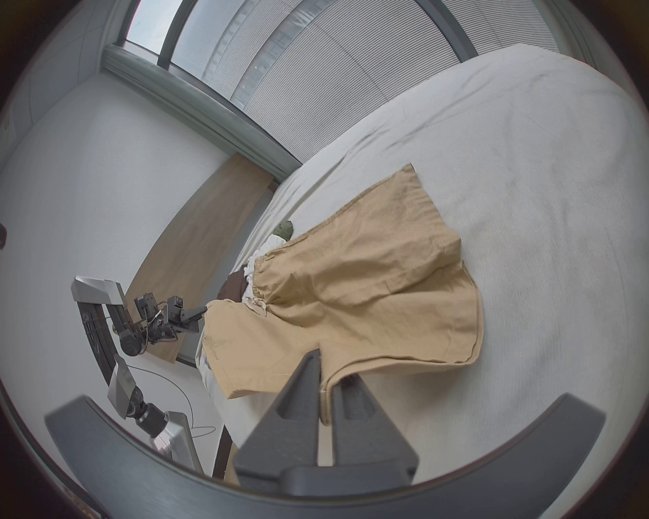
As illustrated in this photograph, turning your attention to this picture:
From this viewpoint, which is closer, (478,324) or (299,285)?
(478,324)

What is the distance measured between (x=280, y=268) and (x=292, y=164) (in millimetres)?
1179

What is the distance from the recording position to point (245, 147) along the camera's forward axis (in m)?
1.151

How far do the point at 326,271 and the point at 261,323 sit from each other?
0.146m

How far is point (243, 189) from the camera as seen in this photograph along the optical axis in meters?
1.189

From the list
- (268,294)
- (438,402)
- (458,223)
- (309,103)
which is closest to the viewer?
(438,402)

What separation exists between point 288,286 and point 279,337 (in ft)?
0.279

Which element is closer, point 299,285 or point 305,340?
point 305,340

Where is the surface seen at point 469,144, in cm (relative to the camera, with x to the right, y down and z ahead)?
(24.9, -19.8, 21.0)

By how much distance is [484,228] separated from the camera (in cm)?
14.9

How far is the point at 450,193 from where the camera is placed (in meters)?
0.205

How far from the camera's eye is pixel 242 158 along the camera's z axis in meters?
1.236

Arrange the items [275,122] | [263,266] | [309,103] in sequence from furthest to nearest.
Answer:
1. [275,122]
2. [309,103]
3. [263,266]

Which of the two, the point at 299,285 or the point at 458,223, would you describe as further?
the point at 299,285

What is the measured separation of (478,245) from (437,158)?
0.203 meters

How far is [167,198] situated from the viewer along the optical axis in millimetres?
863

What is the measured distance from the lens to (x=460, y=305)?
12.9cm

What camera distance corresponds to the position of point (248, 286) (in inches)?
20.42

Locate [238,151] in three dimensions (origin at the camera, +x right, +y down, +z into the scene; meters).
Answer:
(-0.692, -0.874, 1.190)

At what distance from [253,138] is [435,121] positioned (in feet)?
4.079

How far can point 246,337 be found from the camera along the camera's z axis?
0.245 metres

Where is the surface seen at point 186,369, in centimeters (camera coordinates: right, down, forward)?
(-80.3, 64.0, 75.5)

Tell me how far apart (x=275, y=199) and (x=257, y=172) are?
38.8cm
